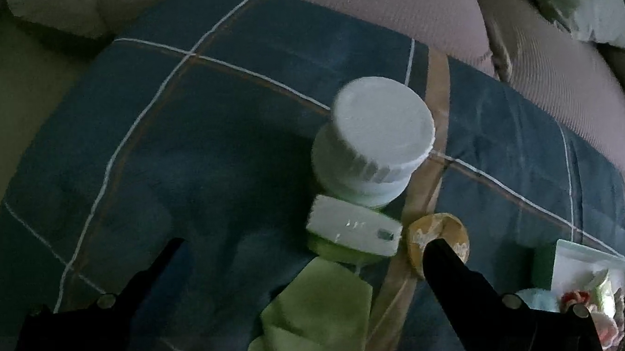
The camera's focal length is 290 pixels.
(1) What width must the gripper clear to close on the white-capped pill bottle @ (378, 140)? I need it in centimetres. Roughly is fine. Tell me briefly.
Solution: 4 centimetres wide.
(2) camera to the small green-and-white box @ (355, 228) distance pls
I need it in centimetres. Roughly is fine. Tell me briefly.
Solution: 13 centimetres or so.
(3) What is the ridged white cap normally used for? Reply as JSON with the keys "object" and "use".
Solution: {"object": "ridged white cap", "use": "closing a bottle or jar"}
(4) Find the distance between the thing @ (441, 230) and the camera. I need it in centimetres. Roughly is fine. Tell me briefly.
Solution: Depth: 18 centimetres.
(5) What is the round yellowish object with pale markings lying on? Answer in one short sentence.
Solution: It is lying on the dark blue checked fabric.
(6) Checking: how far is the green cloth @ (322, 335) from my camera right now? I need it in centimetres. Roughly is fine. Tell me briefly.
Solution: Close to 16 centimetres.
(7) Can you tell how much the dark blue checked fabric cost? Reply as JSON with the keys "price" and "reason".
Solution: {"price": null, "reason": "I can't tell what it cost from a photo"}
